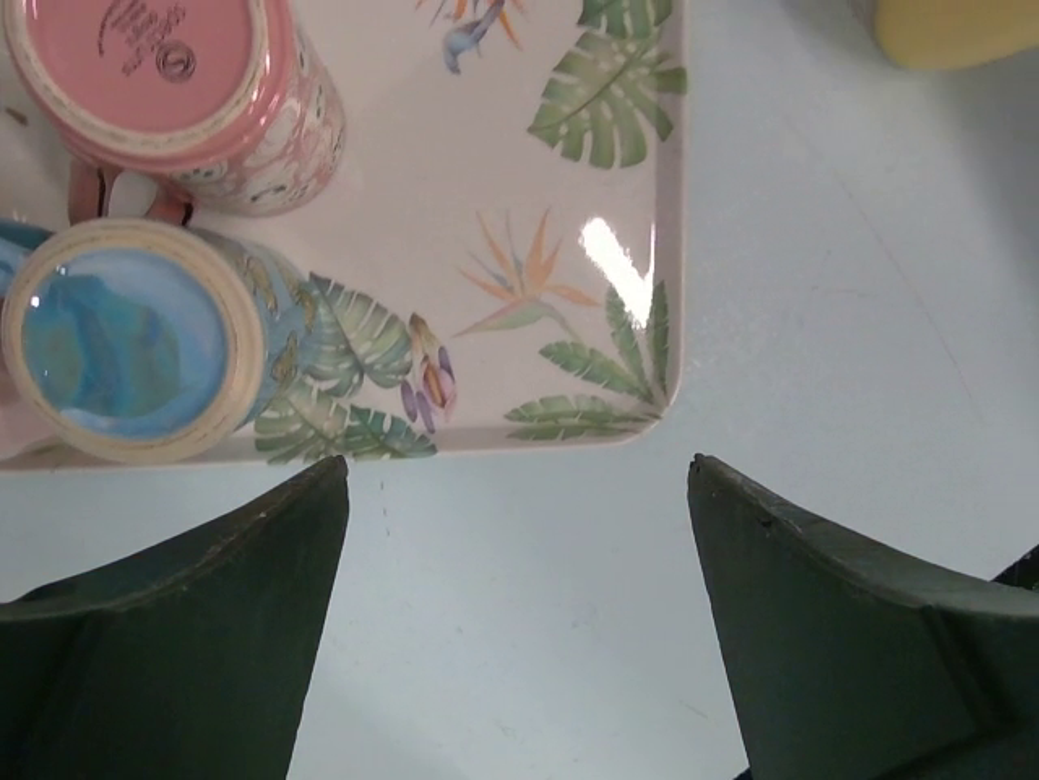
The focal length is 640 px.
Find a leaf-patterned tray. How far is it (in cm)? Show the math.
Position in the image: (492, 247)
Edges: (218, 230), (682, 230)
Span in the image = 682 - 218 = 464 px
Physical span ≈ 23.8 cm
Distance from the camera = focal length × physical span / span in the image = 640 × 23.8 / 464 = 32.8 cm
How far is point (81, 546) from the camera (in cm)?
33.2
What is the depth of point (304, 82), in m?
0.226
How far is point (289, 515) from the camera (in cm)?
11.2
